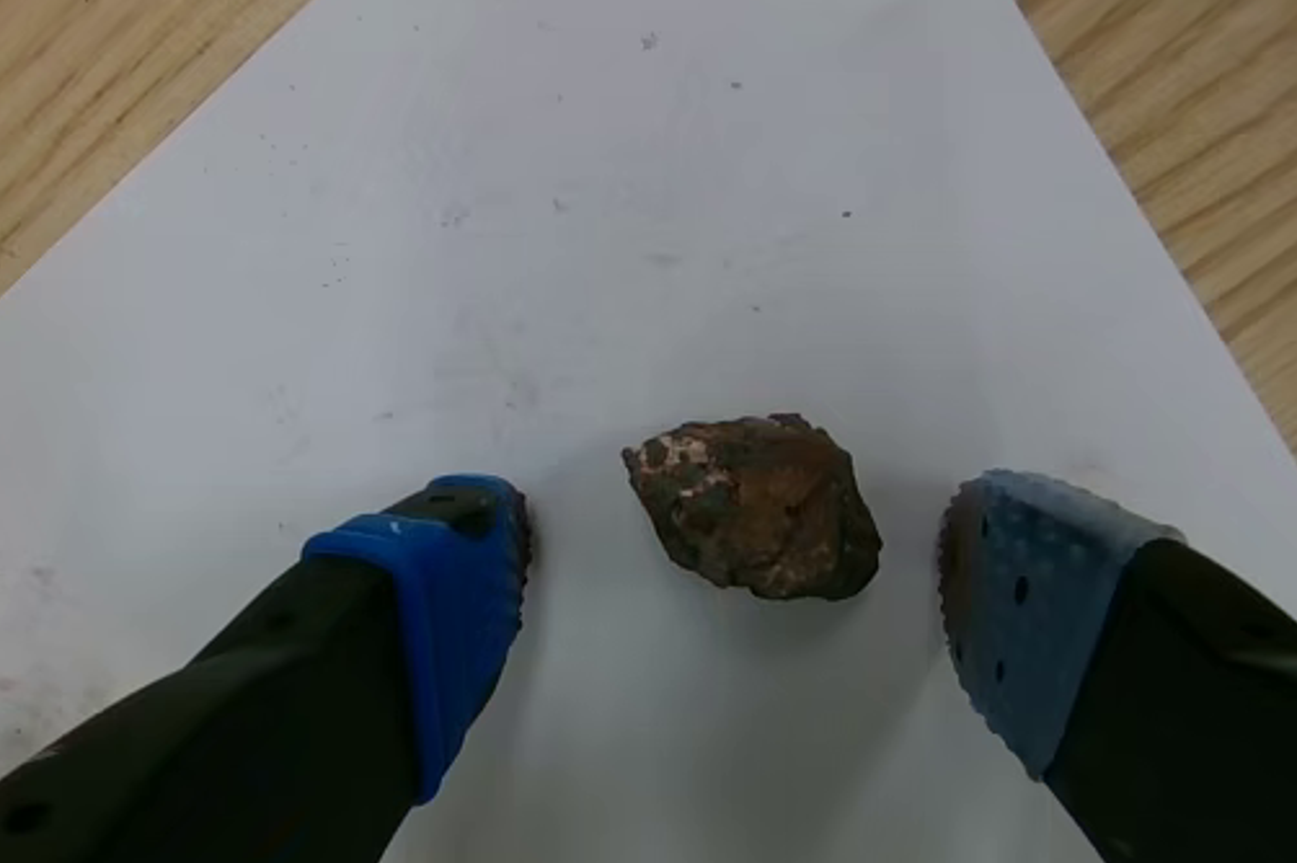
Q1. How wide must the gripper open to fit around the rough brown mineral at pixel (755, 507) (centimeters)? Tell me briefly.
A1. For the rough brown mineral at pixel (755, 507), the width is 2.1 cm.

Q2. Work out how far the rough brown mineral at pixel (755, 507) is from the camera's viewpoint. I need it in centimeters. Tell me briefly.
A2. Measured from the camera, the rough brown mineral at pixel (755, 507) is 9.7 cm away.

